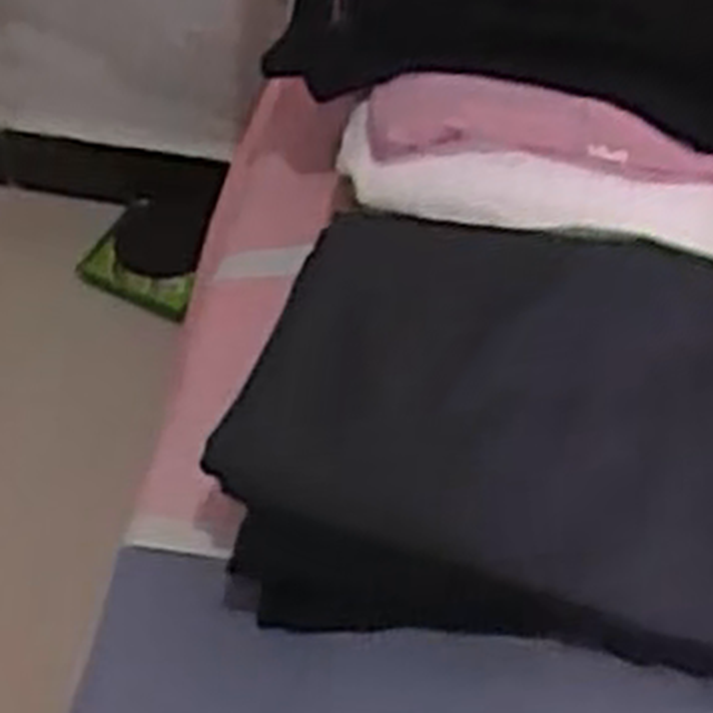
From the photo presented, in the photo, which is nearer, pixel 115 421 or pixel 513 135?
pixel 513 135

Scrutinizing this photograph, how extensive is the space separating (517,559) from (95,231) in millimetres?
1033

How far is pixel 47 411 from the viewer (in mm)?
1834

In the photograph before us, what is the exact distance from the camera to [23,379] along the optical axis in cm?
182.7

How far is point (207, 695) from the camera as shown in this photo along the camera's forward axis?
93.8cm

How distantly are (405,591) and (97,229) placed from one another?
100.5 cm

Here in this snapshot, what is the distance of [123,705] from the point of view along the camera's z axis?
93.4 cm

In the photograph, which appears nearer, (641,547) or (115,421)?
(641,547)

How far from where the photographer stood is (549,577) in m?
0.899

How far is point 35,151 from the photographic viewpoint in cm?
183.5

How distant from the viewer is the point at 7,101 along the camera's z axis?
1.911 metres

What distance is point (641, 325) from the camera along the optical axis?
3.124 feet

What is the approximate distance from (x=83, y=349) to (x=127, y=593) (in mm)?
882

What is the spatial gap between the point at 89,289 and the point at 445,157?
0.889 m

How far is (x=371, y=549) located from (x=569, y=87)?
33.6 centimetres

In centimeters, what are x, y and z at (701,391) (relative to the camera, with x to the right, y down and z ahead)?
(21.5, 2.3, 94.1)

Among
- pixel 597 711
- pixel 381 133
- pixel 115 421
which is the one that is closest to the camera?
pixel 597 711

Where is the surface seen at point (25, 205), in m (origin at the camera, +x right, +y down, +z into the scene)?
(-0.420, -0.192, 1.872)

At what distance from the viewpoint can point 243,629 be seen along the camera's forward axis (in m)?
0.954

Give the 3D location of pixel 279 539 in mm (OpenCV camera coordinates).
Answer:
(-47, 112, 901)

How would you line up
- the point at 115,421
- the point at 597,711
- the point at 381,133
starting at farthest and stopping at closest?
the point at 115,421 > the point at 381,133 > the point at 597,711

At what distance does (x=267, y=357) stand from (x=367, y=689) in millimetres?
219
